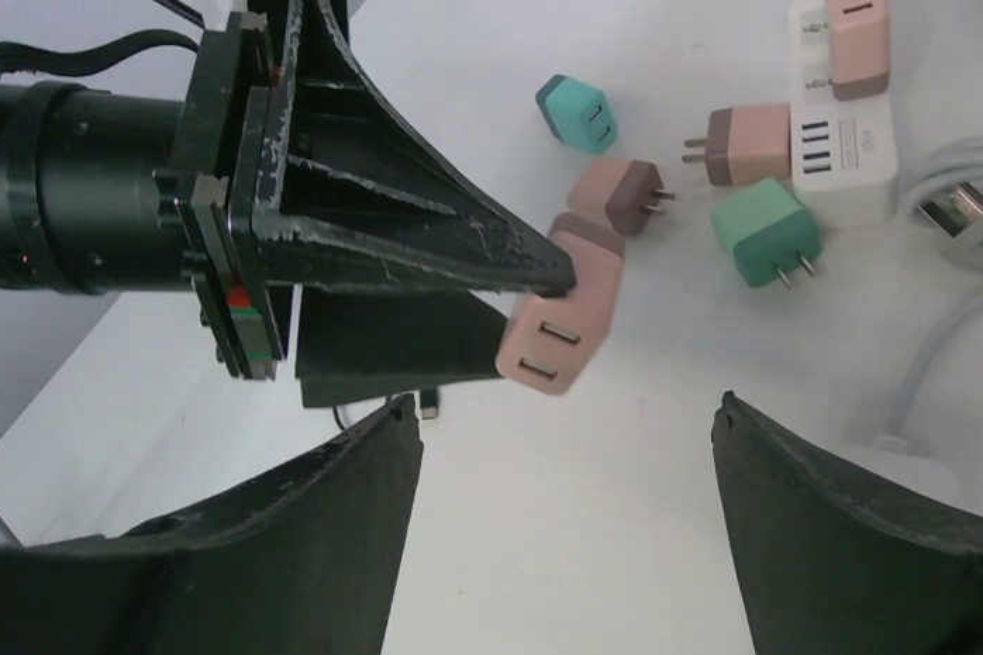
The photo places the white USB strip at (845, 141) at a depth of 305 millimeters.
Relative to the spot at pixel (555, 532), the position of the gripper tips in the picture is higher.
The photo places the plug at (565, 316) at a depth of 174 millimeters.
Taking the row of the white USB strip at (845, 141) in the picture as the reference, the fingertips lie below it.
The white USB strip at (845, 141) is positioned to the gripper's right.
